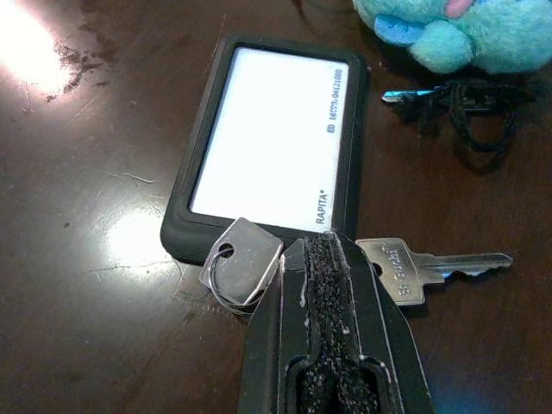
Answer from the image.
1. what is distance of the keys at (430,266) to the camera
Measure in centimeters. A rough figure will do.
Approximately 12 cm.
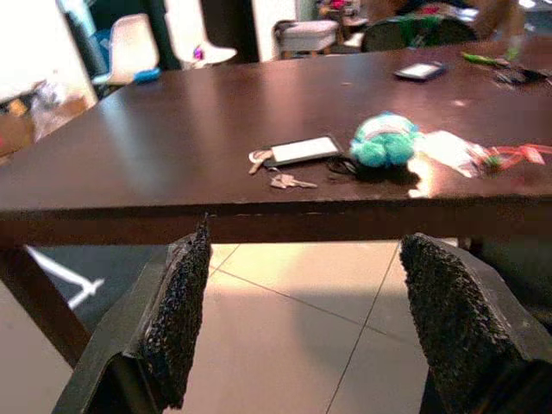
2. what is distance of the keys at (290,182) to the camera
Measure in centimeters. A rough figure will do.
Approximately 40 cm.
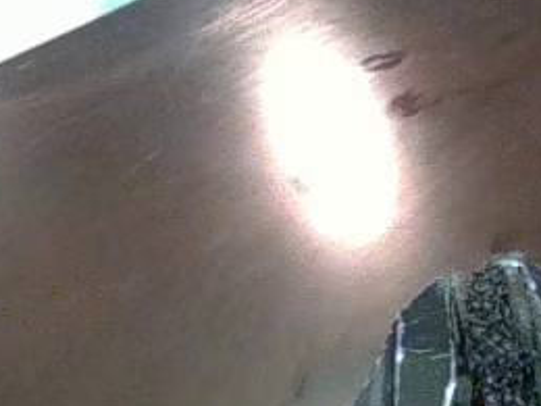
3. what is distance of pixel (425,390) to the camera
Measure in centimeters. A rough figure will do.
Approximately 8 cm.
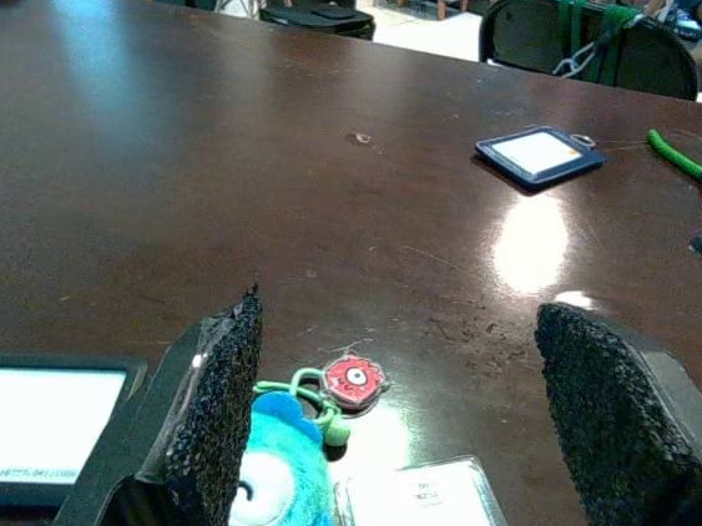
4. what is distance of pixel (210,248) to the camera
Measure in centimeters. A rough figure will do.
Approximately 29 cm.
